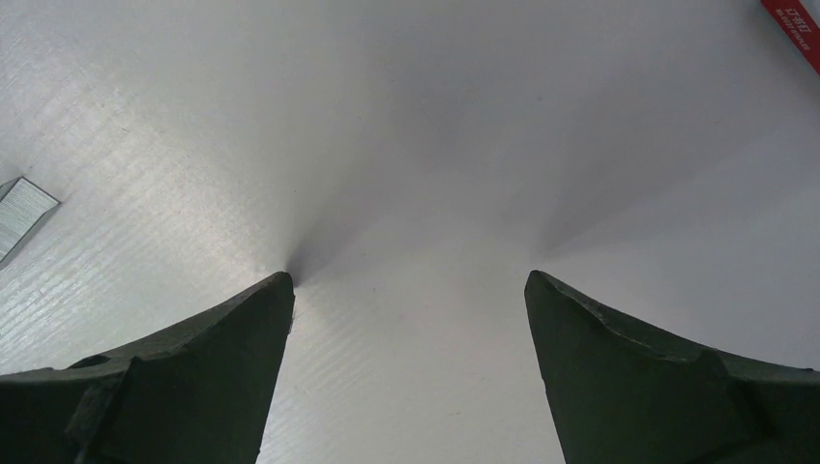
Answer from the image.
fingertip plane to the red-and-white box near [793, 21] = 5 cm
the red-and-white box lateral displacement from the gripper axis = Right: 12 cm
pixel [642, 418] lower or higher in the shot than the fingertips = Lower
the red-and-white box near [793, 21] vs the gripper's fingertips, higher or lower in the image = Higher
